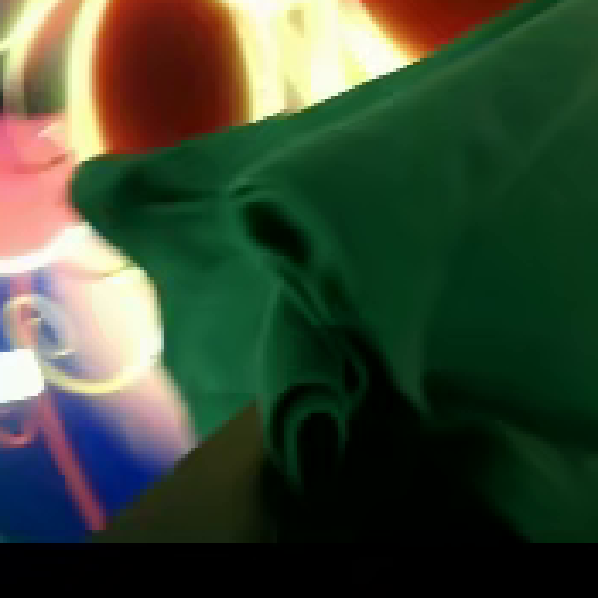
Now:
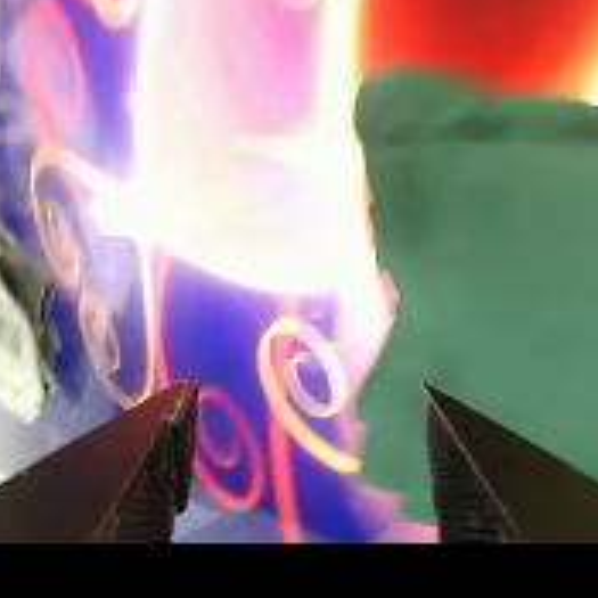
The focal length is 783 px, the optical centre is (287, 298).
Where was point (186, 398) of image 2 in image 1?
on the gripper
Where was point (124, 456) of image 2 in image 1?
on the gripper
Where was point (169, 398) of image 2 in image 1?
on the gripper
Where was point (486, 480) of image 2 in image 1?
on the gripper
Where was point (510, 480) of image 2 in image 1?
on the gripper
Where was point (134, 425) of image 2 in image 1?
on the gripper
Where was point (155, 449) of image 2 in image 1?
on the gripper
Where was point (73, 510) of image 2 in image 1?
on the gripper
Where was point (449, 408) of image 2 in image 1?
on the gripper
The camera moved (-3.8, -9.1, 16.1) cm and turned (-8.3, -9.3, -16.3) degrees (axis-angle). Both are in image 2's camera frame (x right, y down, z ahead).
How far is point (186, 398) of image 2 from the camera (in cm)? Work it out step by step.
Same point in image 1: it moves with the camera, so can't triangulate
Estimated depth ≈ 15.6 cm
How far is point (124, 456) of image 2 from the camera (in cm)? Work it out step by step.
Same point in image 1: it moves with the camera, so can't triangulate
Estimated depth ≈ 12.6 cm
